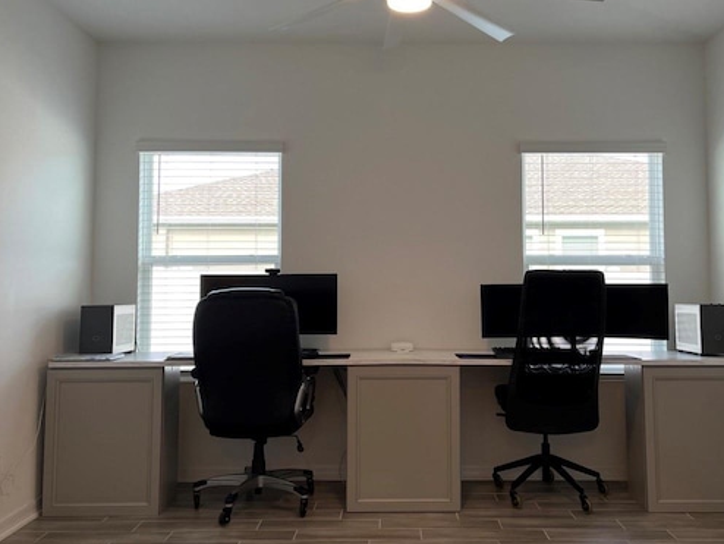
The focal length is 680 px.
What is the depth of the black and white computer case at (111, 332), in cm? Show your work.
Opposite edges: (79, 329), (136, 329)
Physical size ≈ 32.3 cm
Size in pixels = 136 − 79 = 57 px
Depth = focal length × physical size / size in pixels = 680 × 32.3 / 57 = 385.3 cm
